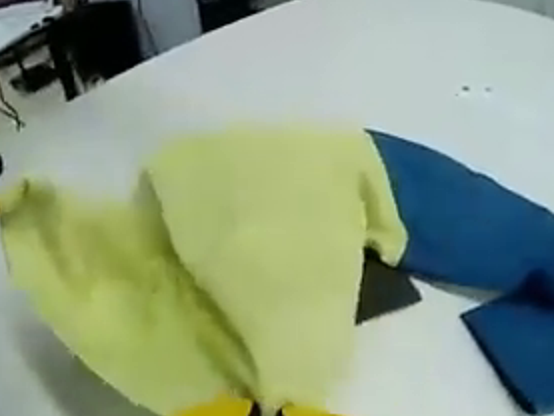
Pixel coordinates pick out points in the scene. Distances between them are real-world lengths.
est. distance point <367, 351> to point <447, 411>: 6.3 centimeters.
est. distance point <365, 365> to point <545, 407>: 11.7 centimeters.
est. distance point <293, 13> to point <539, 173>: 62.5 centimeters.
